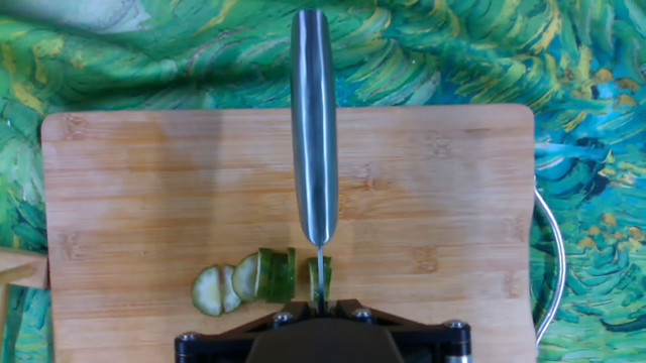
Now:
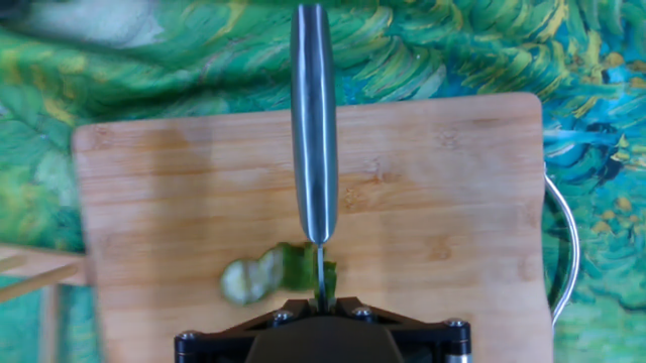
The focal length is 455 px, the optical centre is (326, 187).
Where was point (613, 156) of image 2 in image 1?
[600, 172]
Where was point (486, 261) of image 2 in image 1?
[473, 274]
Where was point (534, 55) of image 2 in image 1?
[528, 67]
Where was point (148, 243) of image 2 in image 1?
[119, 244]
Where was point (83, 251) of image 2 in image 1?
[43, 250]
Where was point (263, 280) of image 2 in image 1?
[240, 289]
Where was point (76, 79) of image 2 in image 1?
[51, 62]
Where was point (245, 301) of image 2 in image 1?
[220, 311]
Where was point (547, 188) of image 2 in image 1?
[536, 201]
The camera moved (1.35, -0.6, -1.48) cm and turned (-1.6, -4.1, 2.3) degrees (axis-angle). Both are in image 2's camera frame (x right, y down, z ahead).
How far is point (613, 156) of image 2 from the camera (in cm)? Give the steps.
In image 1: (600, 172)
Lens distortion: small
With the camera's turn undone = (600, 172) rotated by (1.6, 4.1, -2.3) degrees = (646, 146)
Disparity in x = 646 - 613 = 33 px
Pixels from centre = 646 - 326 = 320 px
Depth = (focal length × move right - pixels from centre × move ahead) / disparity = (455 × 1.35 - 320 × (-1.48)) / 33 = (614.25 - (-473.6)) / 33 = 1087.85 / 33 = 33.0 cm
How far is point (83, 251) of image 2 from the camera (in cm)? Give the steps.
In image 1: (43, 250)
Lens distortion: small
With the camera's turn undone = (43, 250) rotated by (1.6, 4.1, -2.3) degrees = (90, 245)
Disparity in x = 90 - 83 = 7 px, too small to triangulate
Depth by eye ≈ 35.2 cm
